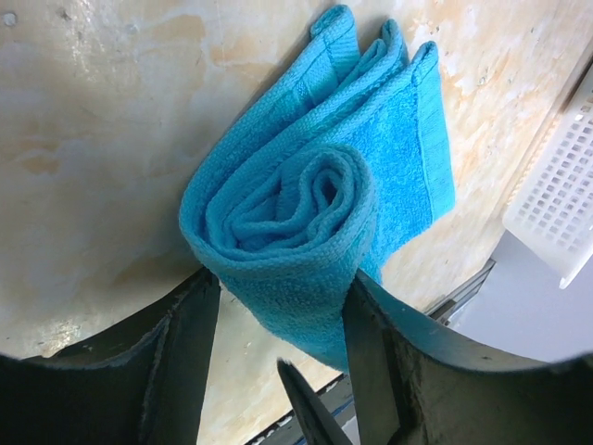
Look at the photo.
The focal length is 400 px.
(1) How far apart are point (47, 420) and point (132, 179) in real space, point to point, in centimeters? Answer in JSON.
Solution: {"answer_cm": 7}
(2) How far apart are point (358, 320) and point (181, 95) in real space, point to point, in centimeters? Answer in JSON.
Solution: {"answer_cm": 8}
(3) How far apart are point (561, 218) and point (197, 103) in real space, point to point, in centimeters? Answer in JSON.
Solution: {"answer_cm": 51}
